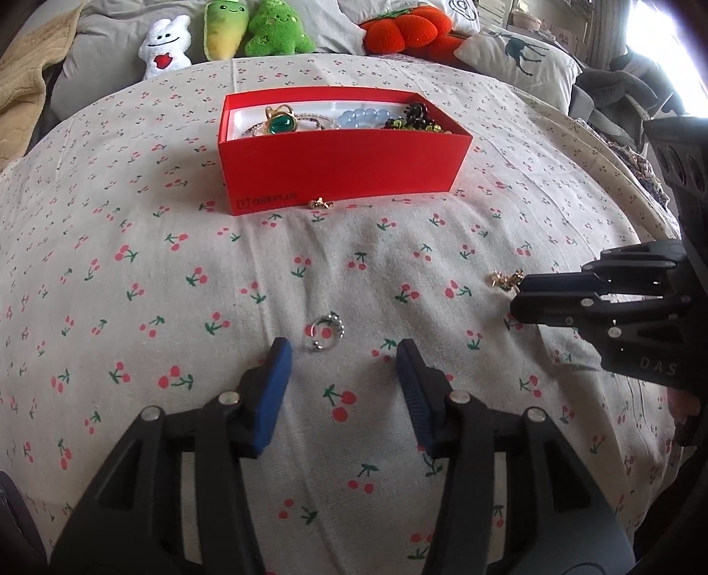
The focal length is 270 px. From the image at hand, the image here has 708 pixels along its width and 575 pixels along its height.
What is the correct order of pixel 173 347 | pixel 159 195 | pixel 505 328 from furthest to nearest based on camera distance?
pixel 159 195, pixel 505 328, pixel 173 347

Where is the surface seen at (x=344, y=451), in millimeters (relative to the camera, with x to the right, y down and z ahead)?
(1, 67, 91)

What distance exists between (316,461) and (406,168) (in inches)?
7.26

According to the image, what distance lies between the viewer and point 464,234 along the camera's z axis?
173mm

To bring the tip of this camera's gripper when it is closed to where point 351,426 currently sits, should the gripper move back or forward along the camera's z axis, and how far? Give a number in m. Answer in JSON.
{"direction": "back", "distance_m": 0.033}

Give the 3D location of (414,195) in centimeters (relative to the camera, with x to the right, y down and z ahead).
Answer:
(5.6, -6.4, 20.0)

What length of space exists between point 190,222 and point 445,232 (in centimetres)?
16.8

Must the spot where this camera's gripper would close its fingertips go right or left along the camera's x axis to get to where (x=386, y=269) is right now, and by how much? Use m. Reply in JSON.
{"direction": "right", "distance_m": 0.025}

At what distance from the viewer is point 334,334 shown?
125 mm

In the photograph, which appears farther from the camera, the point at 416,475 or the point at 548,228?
the point at 548,228

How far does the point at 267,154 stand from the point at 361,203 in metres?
0.07

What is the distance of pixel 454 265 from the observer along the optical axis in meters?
0.16

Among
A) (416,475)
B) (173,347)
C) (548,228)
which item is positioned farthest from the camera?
(548,228)

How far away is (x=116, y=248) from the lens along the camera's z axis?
0.13 m

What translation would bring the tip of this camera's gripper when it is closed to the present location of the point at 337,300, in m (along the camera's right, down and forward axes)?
(-0.002, -0.024, 0.005)

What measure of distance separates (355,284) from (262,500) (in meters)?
0.11

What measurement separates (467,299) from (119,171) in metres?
0.31

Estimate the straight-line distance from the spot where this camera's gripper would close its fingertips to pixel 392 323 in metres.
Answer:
0.03

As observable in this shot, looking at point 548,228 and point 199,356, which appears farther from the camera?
point 548,228

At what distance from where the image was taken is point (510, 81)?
526mm

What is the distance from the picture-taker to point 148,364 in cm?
9.9

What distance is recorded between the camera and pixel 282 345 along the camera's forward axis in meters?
0.11

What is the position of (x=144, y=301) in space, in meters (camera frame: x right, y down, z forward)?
(-0.105, 0.012, 0.116)

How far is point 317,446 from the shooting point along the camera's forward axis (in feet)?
0.30

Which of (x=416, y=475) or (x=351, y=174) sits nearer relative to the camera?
(x=416, y=475)

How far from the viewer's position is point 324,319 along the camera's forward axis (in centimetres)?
12.9
